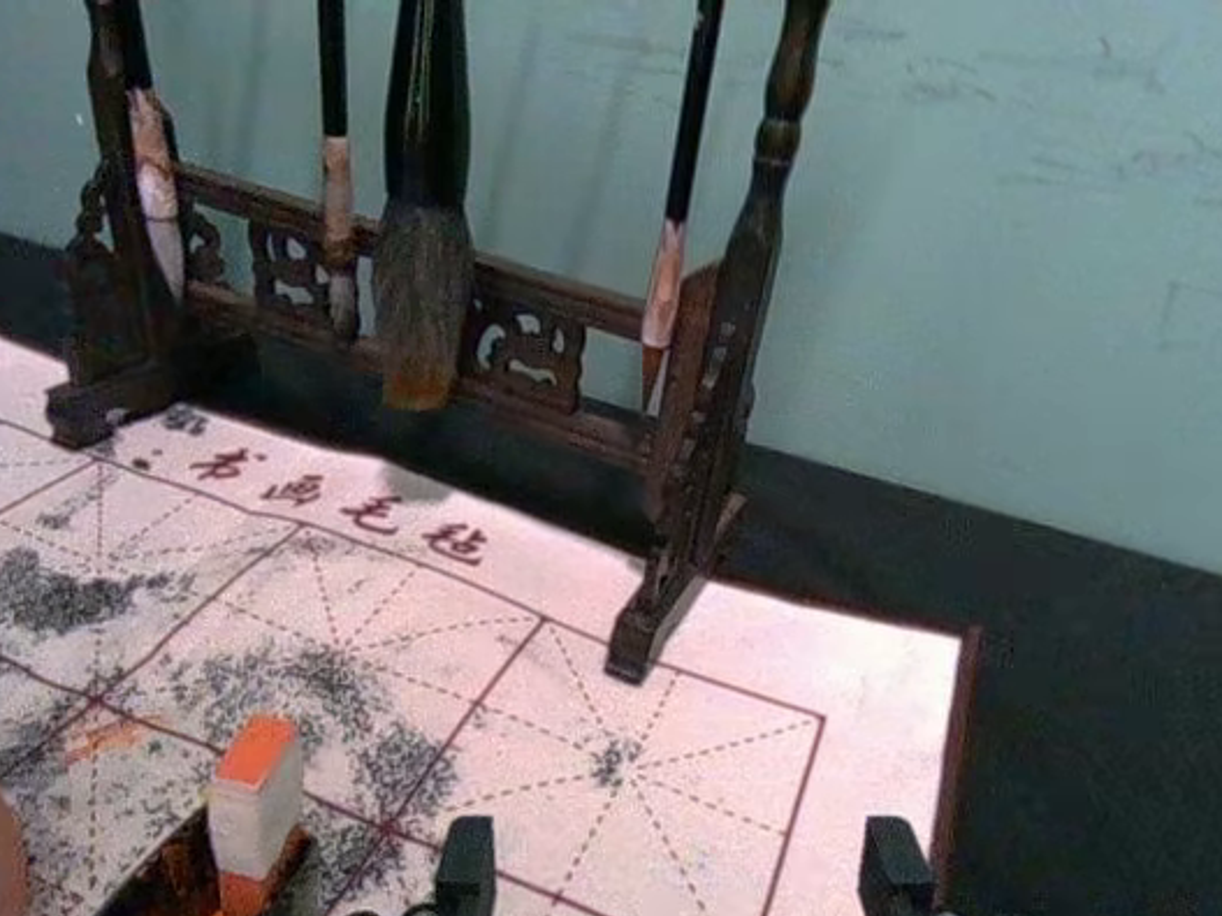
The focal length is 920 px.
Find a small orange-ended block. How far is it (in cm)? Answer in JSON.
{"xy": [258, 778], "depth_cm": 16.2}
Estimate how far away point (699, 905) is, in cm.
23.8
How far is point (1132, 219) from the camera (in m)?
0.35
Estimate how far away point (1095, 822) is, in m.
0.27
